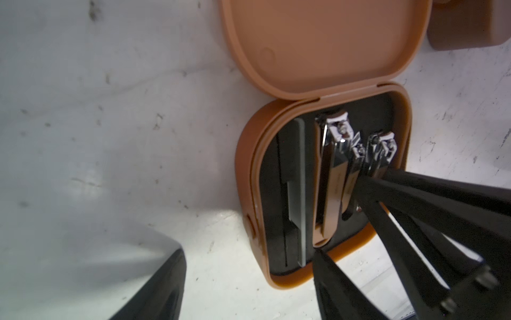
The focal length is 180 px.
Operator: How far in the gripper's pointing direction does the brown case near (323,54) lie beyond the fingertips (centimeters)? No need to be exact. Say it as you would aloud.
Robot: three centimetres
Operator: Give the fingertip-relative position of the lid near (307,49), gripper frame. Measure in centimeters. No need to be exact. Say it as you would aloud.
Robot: right by two centimetres, up by nine centimetres and forward by three centimetres
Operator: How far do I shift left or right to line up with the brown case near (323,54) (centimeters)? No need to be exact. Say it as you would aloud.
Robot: right by three centimetres
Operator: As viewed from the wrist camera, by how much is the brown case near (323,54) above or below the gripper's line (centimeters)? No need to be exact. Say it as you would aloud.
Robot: up by nine centimetres
